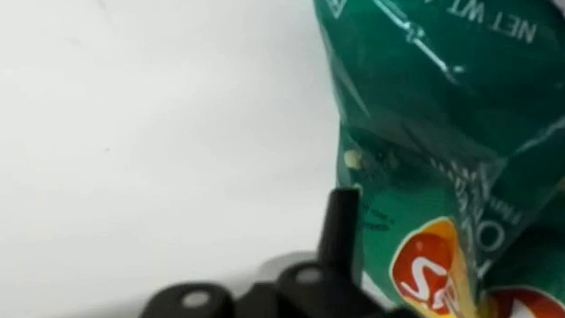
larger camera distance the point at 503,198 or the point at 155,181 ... point at 155,181
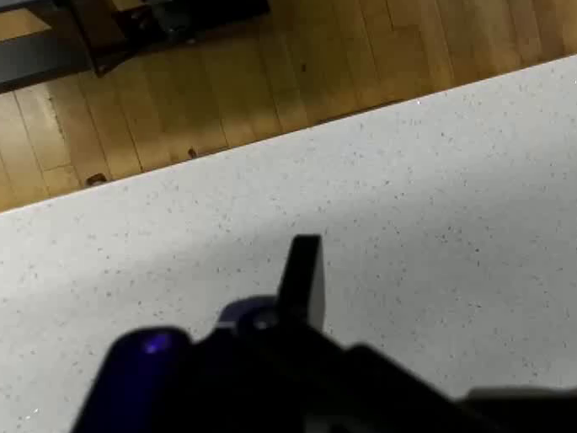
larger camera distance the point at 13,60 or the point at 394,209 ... point at 13,60
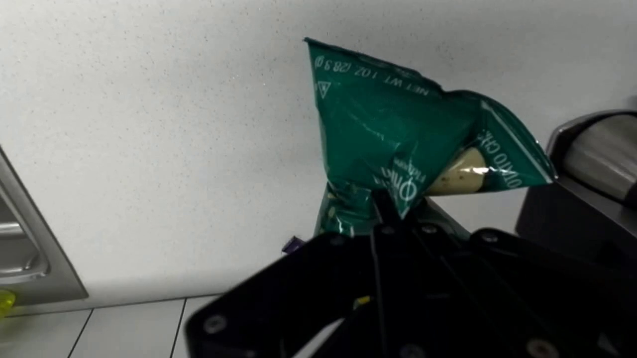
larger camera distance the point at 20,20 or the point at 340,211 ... point at 20,20
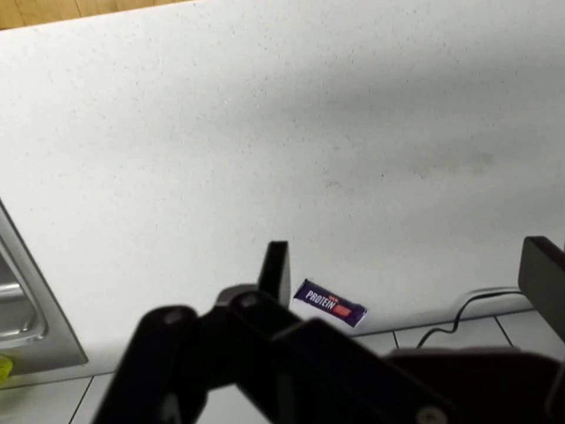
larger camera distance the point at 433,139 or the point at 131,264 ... point at 131,264
